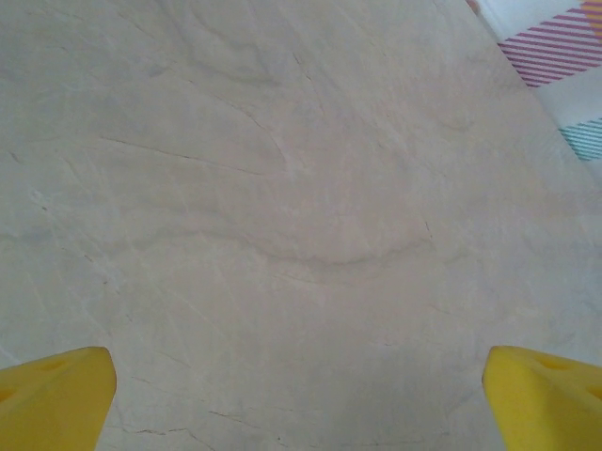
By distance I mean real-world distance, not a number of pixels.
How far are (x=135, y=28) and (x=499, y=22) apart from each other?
1.319 ft

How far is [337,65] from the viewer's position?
29.4 centimetres

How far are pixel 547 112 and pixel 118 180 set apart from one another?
0.55 metres

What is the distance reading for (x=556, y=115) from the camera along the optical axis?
50.2 centimetres

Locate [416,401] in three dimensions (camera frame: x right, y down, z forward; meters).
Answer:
(0.108, 0.157, 0.329)

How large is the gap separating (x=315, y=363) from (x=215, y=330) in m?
0.08

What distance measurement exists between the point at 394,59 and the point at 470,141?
13.0 centimetres

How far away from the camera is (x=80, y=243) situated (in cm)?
19.2

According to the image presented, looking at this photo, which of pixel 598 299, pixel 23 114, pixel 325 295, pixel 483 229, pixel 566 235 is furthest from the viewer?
pixel 598 299

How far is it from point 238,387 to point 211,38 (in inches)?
8.90

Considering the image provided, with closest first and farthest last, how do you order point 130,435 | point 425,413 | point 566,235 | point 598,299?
point 130,435
point 425,413
point 566,235
point 598,299

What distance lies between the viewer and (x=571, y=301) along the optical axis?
51.4 centimetres

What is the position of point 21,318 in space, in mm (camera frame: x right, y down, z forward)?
(-133, 45, 177)

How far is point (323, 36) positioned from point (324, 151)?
9.2 cm

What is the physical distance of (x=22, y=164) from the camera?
18.0cm

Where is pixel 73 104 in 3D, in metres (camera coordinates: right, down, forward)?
(-0.117, -0.065, 0.193)

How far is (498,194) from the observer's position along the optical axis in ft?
1.37

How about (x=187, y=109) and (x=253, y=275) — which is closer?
(x=187, y=109)

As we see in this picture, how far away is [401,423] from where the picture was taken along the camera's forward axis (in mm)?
318

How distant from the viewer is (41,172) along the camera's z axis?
18.4 cm

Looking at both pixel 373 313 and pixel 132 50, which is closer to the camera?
pixel 132 50

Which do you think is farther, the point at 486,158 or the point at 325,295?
the point at 486,158

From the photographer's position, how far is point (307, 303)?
0.27 meters
